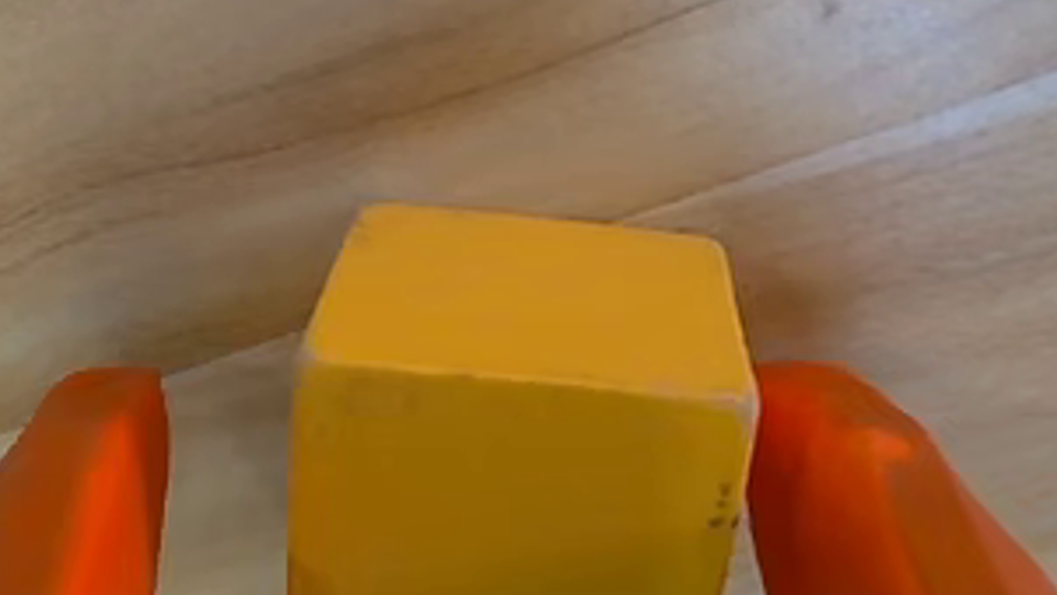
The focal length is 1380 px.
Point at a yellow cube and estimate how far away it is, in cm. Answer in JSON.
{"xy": [526, 393], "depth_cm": 11.1}
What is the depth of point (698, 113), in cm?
14.0
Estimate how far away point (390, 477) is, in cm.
11.5
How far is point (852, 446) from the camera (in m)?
0.123
